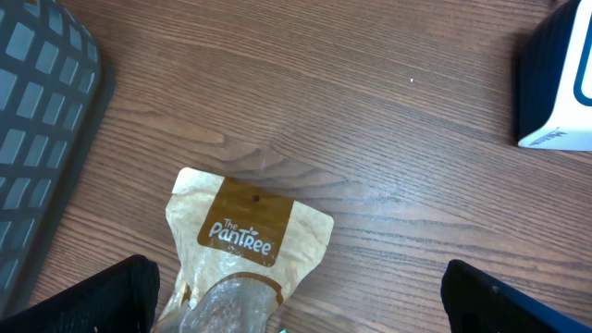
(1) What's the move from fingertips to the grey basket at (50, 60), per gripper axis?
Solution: The move is 0.186 m left, 0.046 m up and 0.166 m forward.
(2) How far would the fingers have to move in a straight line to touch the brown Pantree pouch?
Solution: 0.163 m away.
